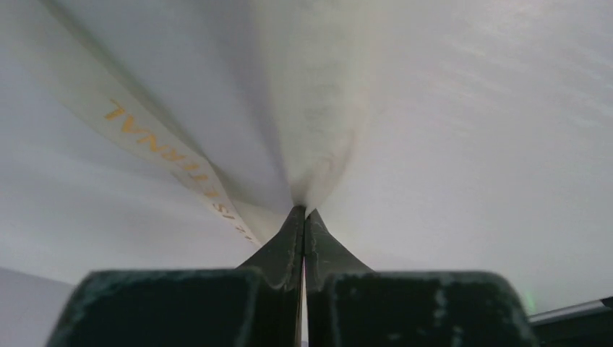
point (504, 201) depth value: 12.3 cm
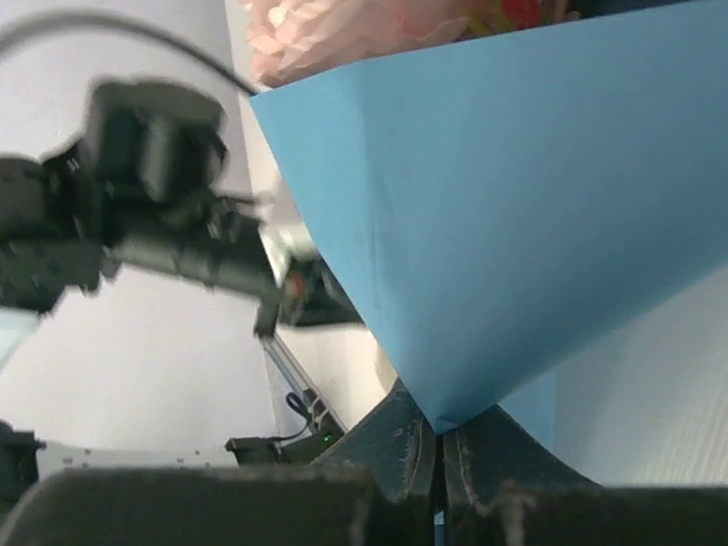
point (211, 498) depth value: 3.3 cm
